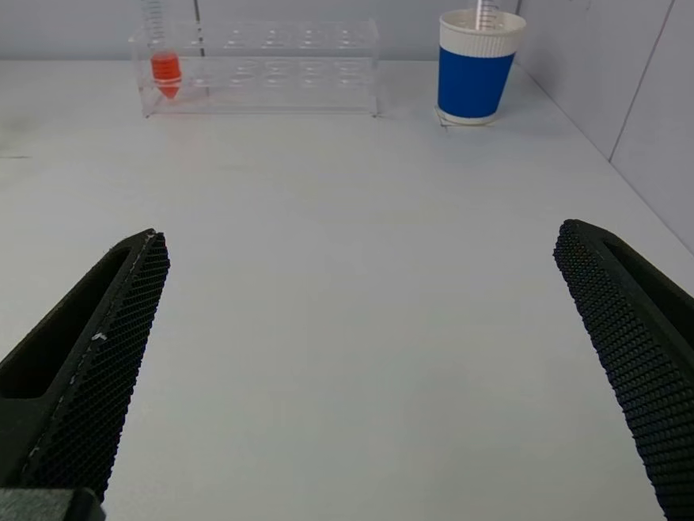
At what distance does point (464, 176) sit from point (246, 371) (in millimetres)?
255

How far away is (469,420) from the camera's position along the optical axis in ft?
0.809

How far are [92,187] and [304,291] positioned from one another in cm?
21.2

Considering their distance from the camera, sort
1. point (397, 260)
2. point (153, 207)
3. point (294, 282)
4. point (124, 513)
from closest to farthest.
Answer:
point (124, 513) → point (294, 282) → point (397, 260) → point (153, 207)

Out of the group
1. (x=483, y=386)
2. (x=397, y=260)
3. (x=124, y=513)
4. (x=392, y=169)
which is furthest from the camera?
(x=392, y=169)

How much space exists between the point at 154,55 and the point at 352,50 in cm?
27.0

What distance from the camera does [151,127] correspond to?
0.487 metres

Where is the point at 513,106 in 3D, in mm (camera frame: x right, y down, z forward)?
(175, -162, 551)

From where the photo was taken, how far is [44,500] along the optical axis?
0.194ft

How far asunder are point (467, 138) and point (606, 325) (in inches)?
15.94

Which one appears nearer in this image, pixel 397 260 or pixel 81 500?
pixel 81 500

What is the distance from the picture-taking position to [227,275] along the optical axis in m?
0.322

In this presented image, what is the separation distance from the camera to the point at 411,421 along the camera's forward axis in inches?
9.65

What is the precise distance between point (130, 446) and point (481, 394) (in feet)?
0.553

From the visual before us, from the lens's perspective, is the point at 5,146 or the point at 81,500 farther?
the point at 5,146

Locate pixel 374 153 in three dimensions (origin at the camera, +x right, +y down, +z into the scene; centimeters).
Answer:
(2.4, -9.5, 45.7)

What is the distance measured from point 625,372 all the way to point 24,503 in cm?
9.8

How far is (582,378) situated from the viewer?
0.270 metres

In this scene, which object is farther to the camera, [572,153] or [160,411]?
[572,153]

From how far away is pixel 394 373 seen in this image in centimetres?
26.7

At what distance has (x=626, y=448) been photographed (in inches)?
9.38

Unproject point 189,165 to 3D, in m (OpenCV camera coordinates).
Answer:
(-0.134, -0.081, 0.433)

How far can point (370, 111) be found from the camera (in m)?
0.526
